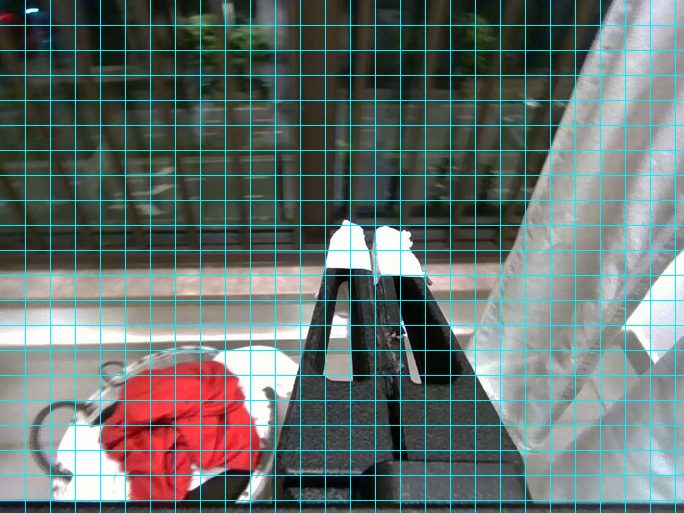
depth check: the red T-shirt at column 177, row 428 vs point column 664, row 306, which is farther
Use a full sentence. Of the two, the red T-shirt at column 177, row 428 and point column 664, row 306, the farther is point column 664, row 306.
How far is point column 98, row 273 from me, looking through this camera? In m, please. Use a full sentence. The camera sees point column 98, row 273 at a depth of 1.114 m.
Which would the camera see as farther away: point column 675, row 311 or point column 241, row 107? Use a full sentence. Given point column 675, row 311 and point column 241, row 107, the farther one from the lens is point column 675, row 311.
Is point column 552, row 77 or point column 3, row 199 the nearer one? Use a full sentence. Comparing point column 552, row 77 and point column 3, row 199, the smaller distance from the camera belongs to point column 552, row 77.
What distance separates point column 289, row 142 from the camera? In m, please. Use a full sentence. In this image, the depth of point column 289, row 142 is roughly 0.972 m.
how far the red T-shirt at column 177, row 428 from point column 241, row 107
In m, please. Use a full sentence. The estimated distance from point column 241, row 107 to the red T-shirt at column 177, row 428 is 0.599 m.
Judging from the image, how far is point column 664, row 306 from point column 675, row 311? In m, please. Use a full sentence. The segment joining point column 664, row 306 and point column 675, row 311 has a length of 0.034 m.
